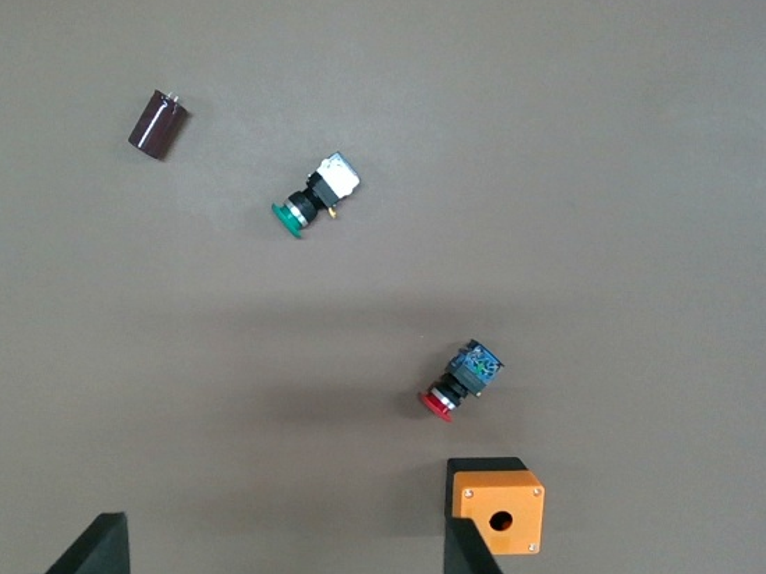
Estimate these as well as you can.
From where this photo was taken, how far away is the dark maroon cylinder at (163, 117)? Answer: around 46.1 centimetres
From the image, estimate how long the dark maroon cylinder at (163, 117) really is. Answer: around 5.3 centimetres
